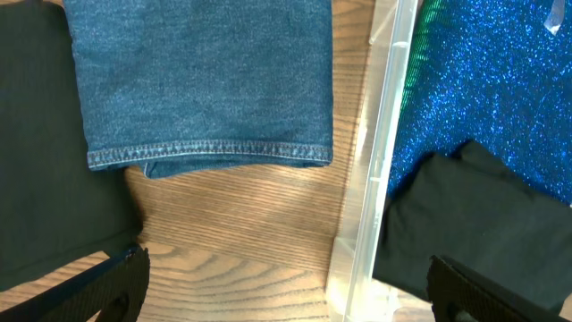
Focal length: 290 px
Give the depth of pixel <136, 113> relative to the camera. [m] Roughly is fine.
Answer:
Maybe 0.24m.
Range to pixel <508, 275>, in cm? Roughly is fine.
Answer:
Around 30cm.
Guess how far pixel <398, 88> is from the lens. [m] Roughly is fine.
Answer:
Maybe 0.17m.
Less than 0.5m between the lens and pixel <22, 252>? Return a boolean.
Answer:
True
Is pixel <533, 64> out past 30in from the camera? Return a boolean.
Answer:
False
